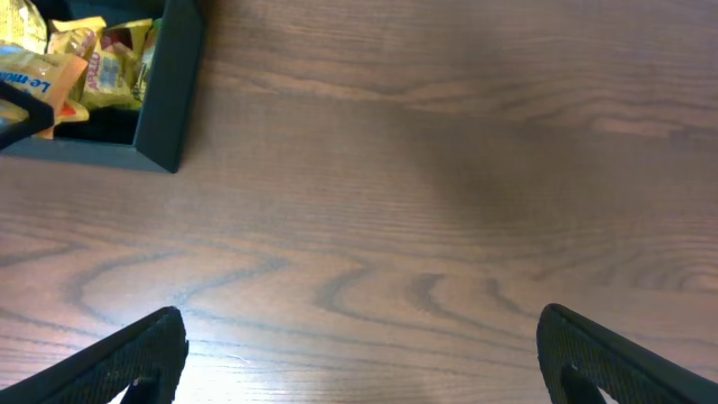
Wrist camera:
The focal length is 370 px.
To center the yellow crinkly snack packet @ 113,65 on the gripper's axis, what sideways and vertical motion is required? 23.6 cm to the left; 4.5 cm up.
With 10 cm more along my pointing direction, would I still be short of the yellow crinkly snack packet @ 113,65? Yes.
